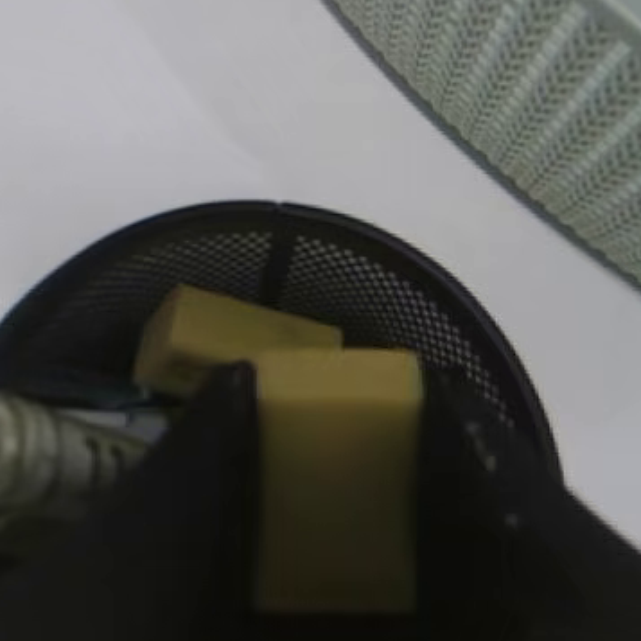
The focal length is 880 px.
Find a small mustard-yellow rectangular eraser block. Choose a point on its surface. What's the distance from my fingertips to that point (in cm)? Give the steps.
Where the fingertips would meet: at (332, 427), depth ≈ 12.0 cm
Small mustard-yellow rectangular eraser block: at (338, 413), depth ≈ 10.4 cm
Forward = object depth − fingertip depth = 10.4 − 12.0 = -1.6 cm
Right of the fingertips ≈ 0.0 cm
Down from the fingertips ≈ -0.6 cm
Distance = √(forward² + right² + down²) = √((-1.6)² + 0.0² + (-0.6)²) = 1.7 cm
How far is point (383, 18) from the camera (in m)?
0.231
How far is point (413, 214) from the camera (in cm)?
24.1
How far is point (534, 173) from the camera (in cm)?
22.5
